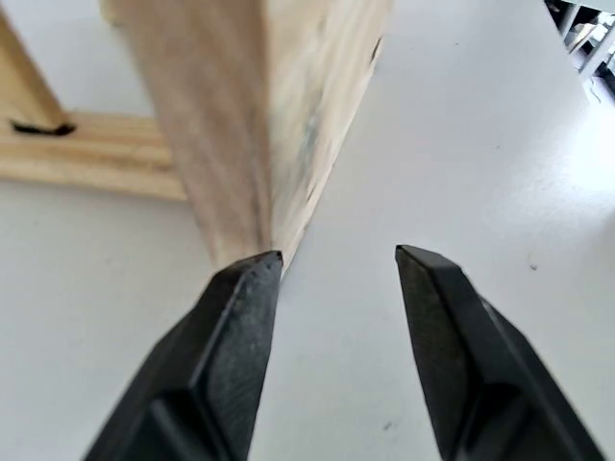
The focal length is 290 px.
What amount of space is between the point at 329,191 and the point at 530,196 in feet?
0.412

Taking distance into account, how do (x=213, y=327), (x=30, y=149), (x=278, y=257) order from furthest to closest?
(x=30, y=149) → (x=278, y=257) → (x=213, y=327)

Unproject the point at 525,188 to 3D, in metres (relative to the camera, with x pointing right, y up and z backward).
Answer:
(0.128, 0.036, -0.184)

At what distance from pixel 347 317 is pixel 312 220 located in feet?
0.185

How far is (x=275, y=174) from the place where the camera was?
8.8cm

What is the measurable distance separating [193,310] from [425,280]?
0.055 metres

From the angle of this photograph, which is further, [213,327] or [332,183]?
[332,183]

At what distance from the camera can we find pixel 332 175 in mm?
179

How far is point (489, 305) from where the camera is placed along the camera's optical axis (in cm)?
6.3

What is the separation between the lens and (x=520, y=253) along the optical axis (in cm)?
15.7

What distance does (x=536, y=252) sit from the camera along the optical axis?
0.158 m

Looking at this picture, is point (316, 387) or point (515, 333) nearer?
point (515, 333)

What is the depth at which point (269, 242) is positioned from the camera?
0.108 meters

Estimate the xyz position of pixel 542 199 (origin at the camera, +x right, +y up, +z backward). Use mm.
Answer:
(136, 28, -181)

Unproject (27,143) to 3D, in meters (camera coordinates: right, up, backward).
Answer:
(-0.150, 0.052, -0.146)

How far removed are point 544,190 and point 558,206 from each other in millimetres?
14

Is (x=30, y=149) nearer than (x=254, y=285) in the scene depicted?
No

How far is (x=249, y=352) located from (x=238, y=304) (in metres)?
0.013

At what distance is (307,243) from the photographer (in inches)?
5.84

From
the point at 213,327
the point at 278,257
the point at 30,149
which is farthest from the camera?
the point at 30,149

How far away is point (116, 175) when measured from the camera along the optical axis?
0.145 meters

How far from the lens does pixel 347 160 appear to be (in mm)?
187
